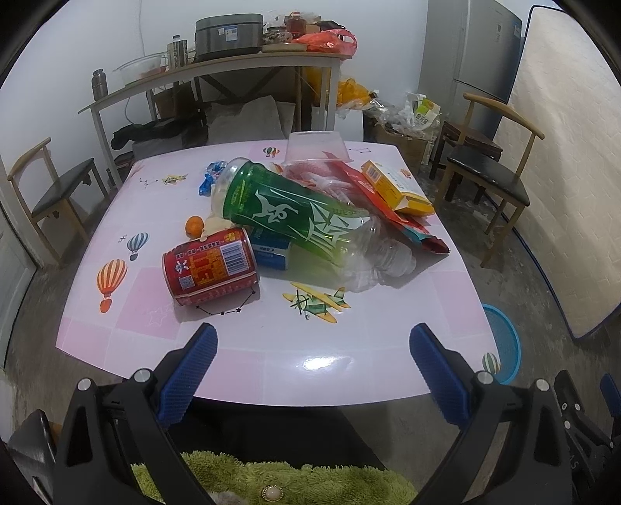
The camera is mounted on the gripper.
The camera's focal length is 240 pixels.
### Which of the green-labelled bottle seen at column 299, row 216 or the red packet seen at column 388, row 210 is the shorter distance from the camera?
the green-labelled bottle

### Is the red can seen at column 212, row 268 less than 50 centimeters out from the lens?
yes

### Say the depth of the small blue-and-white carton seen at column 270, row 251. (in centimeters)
around 25.9 centimeters

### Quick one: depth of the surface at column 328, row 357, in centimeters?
around 21.0 centimeters

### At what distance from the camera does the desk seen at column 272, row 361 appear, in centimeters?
around 20.4 centimeters

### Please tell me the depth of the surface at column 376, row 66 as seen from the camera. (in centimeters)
around 150.6 centimeters

